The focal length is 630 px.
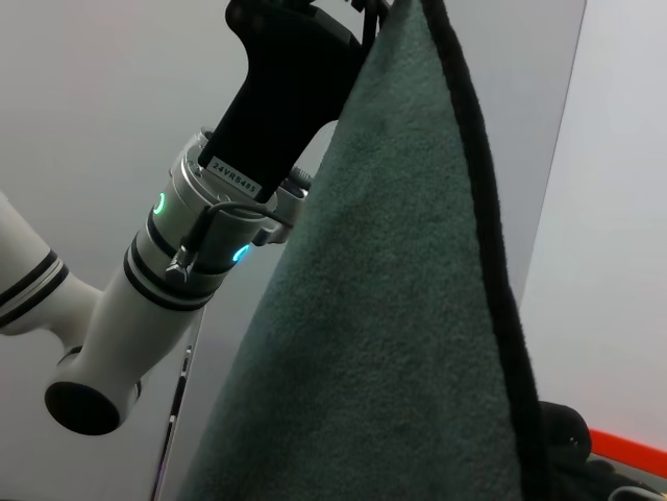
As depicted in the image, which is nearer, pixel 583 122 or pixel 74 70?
pixel 74 70

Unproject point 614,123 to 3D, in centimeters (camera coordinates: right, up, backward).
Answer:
(30.5, 14.3, -71.0)

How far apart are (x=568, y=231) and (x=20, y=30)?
62.0cm

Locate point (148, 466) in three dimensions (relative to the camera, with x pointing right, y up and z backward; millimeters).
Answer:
(-199, -221, -661)

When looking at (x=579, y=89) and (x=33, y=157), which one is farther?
(x=579, y=89)

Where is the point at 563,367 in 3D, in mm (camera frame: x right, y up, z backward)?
(245, -127, -700)

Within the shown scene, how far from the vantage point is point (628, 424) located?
0.611 meters

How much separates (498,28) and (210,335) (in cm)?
49.0

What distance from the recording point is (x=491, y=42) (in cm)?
75.6

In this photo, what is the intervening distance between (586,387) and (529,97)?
0.348 m

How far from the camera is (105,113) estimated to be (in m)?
0.646

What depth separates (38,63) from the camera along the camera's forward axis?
629 mm

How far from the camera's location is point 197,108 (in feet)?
2.194

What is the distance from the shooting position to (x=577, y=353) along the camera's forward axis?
27.02 inches

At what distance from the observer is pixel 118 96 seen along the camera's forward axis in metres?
0.648

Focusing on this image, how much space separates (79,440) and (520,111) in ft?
2.020

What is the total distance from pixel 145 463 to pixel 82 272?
20.7 cm

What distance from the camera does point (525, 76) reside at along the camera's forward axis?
771 millimetres

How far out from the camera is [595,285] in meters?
0.684

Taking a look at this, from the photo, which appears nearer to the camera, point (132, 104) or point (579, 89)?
point (132, 104)

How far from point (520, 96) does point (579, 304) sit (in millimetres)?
260
